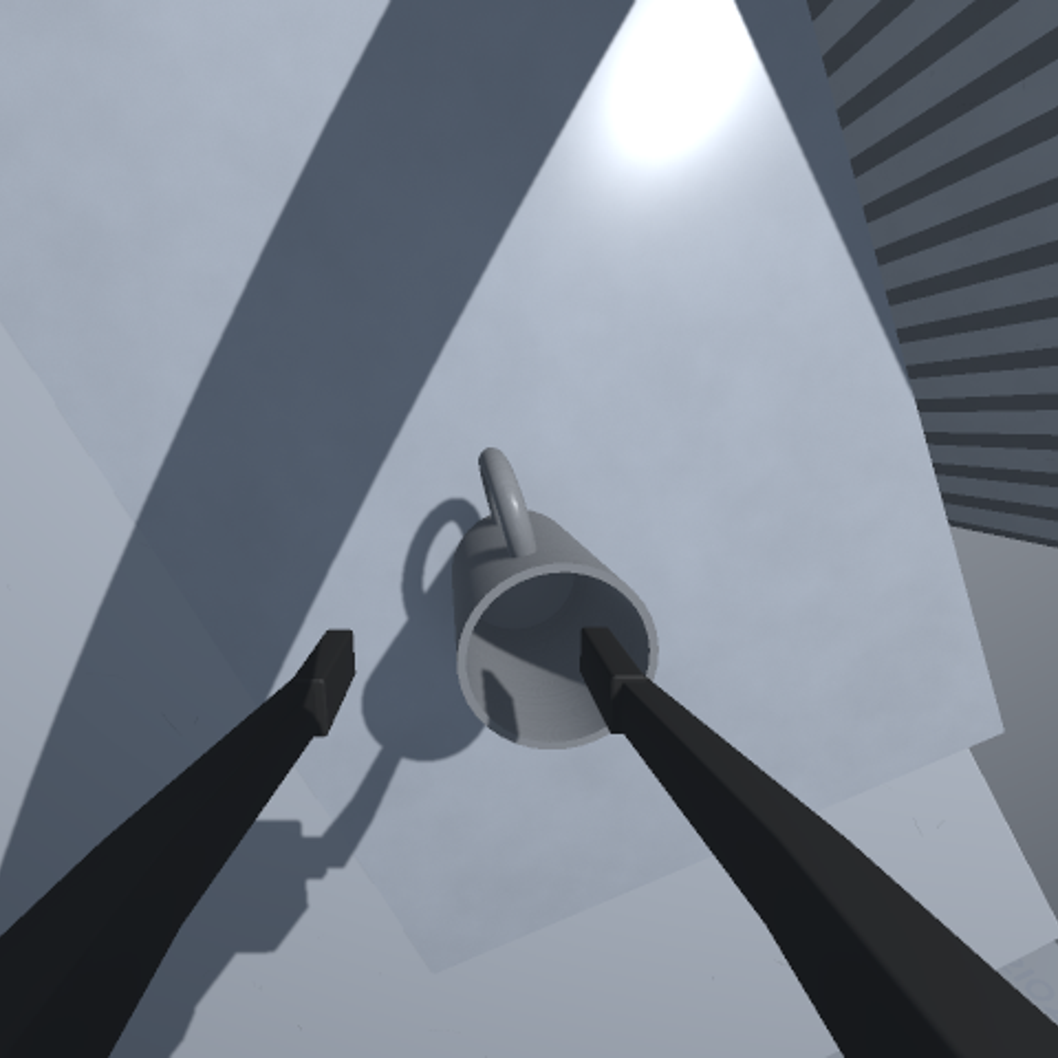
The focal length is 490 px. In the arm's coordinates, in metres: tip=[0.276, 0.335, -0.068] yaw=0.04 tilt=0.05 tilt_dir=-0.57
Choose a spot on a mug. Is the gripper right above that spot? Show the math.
Mug: at (536, 620)
Spot straight below the gripper: (464, 629)
Error right in the picture ≈ 0.043 m
Error up in the picture ≈ -0.038 m
Picture right, in the arm's axes = (cos(yaw), sin(yaw)) = (cos(0.04), sin(0.04)) = (0.999, 0.040)
Picture up, in the arm's axes = (-sin(yaw), cos(yaw)) = (-0.040, 0.999)
Move = error right × picture right + error up × picture up = 0.043 × (0.999, 0.040) + (-0.038) × (-0.040, 0.999) = (0.044, -0.036) m
Target = tip + move = (0.276, 0.335) + (0.044, -0.036) = (0.320, 0.299) m
Distance to move = √(0.044² + (-0.036)²) = 0.057 m
Lined up (within 0.02 m)? 0.057 ≥ 0.02, so no
